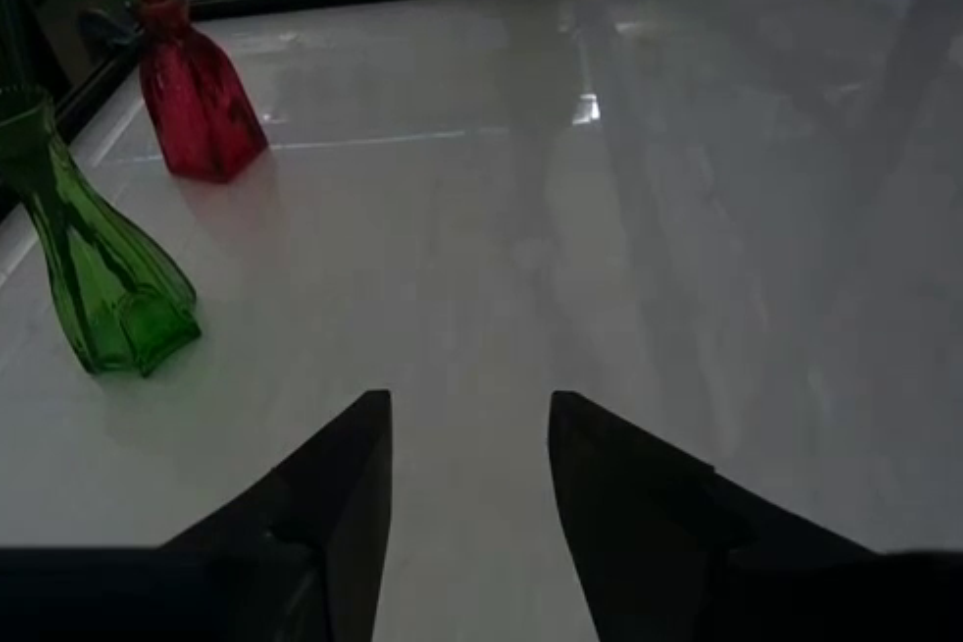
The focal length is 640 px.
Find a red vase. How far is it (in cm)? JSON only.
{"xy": [208, 130], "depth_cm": 39.4}
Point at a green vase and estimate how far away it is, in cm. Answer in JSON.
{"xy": [122, 289], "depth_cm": 28.8}
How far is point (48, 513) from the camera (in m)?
0.259
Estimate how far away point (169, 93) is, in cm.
37.8
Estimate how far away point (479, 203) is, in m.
0.368
